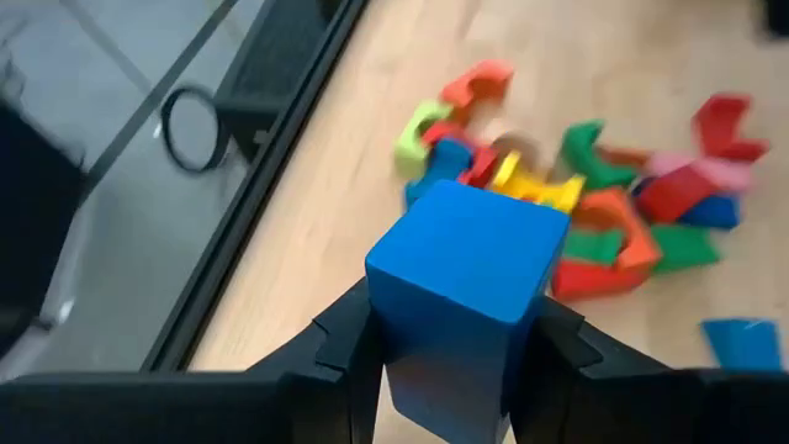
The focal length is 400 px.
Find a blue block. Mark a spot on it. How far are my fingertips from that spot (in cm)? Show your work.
Where the fingertips would meet: pixel (434, 295), depth: about 11.0 cm
Blue block: pixel (459, 264), depth: about 7.3 cm
Forward = object depth - fingertip depth = 7.3 - 11.0 = -3.7 cm
Right of the fingertips: about 0.1 cm
Down from the fingertips: about -1.2 cm
Distance = sqrt(forward^2 + right^2 + down^2) = sqrt((-3.7)^2 + 0.1^2 + (-1.2)^2) = 3.9 cm
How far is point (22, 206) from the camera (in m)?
1.122
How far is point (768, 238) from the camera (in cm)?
30.5
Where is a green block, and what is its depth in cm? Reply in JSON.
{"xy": [604, 174], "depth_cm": 30.4}
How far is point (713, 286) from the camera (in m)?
0.288
